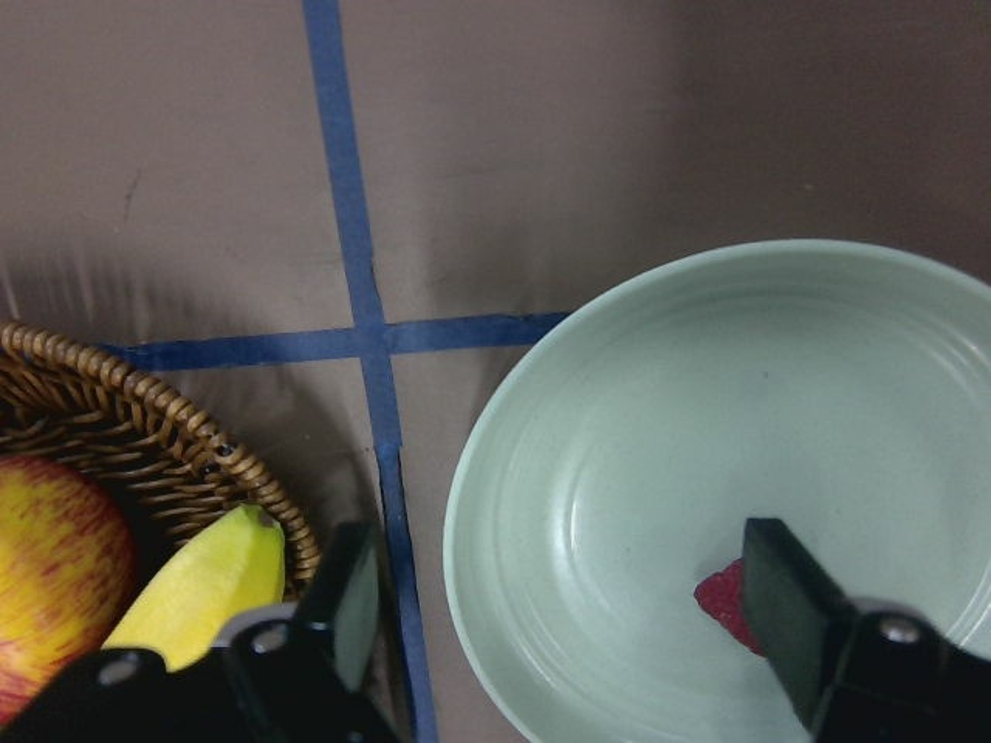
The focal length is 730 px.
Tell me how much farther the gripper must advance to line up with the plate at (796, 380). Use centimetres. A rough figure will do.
Roughly 7 centimetres

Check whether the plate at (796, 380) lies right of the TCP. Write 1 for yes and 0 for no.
1

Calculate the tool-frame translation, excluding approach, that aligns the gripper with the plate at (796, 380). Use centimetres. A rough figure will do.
7 centimetres right, 2 centimetres up

